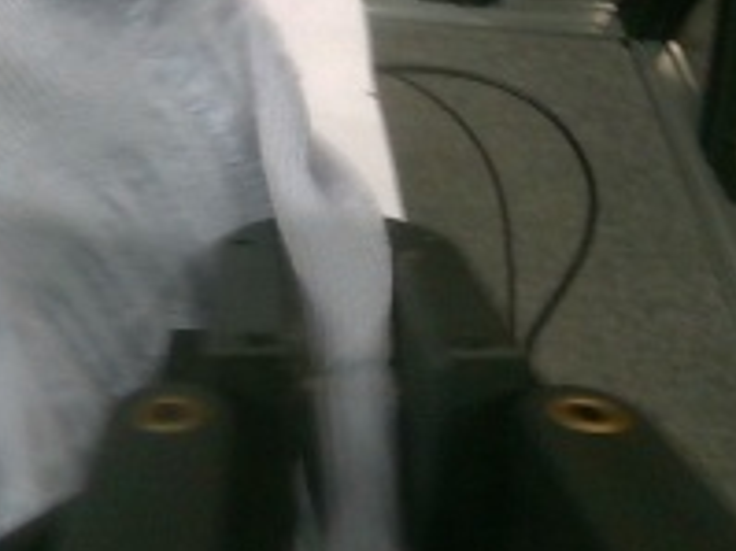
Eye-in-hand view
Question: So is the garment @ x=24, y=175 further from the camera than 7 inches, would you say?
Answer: No

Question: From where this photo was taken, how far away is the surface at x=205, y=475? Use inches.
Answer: 2.4

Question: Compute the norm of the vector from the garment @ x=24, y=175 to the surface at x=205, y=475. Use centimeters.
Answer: 6.6

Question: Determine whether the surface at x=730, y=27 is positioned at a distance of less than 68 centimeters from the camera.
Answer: No

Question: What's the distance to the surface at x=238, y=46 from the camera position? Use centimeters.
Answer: 11.2

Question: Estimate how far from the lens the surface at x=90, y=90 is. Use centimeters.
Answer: 10.5

